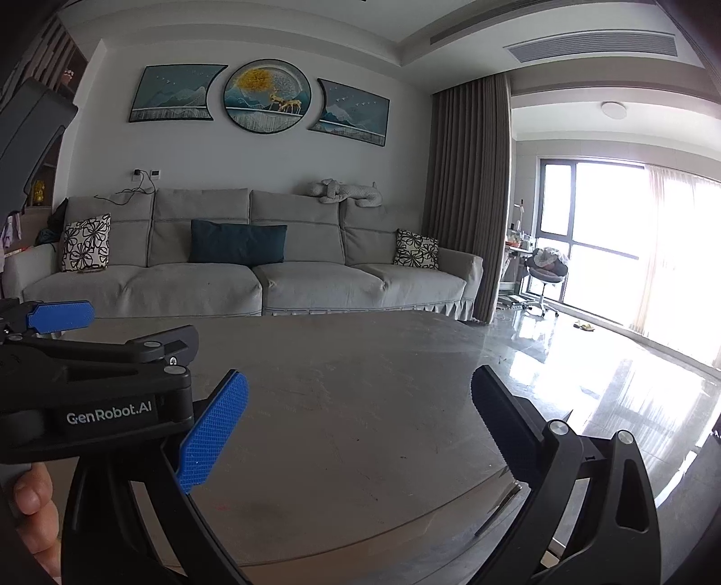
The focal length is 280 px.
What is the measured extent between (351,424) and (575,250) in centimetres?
402.3

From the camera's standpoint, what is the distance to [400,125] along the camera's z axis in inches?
95.42

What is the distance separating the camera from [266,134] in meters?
1.88

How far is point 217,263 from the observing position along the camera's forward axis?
1.53m

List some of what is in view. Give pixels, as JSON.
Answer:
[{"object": "sofa", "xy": [252, 270]}, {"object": "window", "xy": [586, 234]}]

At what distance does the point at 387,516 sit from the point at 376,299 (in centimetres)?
143.6

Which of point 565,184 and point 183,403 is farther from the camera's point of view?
point 565,184

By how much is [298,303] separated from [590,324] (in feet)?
10.91

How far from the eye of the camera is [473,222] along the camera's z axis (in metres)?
2.29

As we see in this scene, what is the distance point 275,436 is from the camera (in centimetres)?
33.2

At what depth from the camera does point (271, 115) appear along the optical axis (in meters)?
1.83

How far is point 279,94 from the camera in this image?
1797 millimetres

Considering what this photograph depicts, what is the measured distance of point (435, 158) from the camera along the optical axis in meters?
2.61

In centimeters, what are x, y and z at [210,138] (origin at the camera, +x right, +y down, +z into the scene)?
(-117.1, -122.7, 166.9)

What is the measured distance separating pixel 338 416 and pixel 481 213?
230.2 centimetres

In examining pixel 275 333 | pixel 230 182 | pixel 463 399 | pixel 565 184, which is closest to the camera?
pixel 463 399

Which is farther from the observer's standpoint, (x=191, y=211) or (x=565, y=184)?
(x=565, y=184)

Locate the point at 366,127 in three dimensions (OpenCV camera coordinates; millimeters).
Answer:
(53, -1586, 2261)
